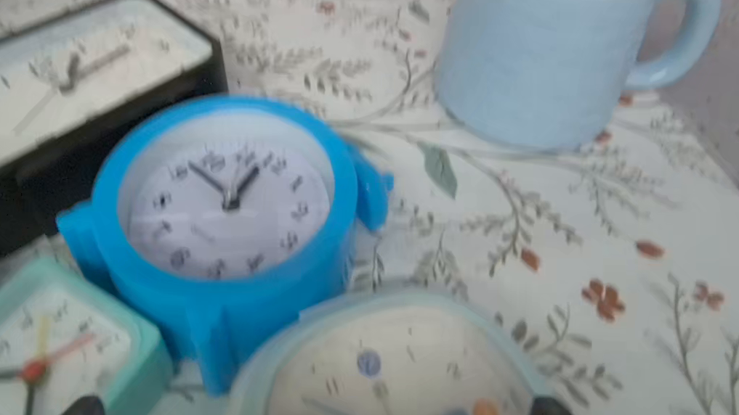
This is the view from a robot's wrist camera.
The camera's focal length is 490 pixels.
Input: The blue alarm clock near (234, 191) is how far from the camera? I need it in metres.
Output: 0.209 metres
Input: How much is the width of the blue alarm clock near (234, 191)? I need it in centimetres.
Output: 10.3 centimetres
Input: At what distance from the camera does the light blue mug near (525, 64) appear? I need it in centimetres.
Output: 23.6 centimetres
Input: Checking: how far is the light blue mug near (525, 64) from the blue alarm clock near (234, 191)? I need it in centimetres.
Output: 14.9 centimetres
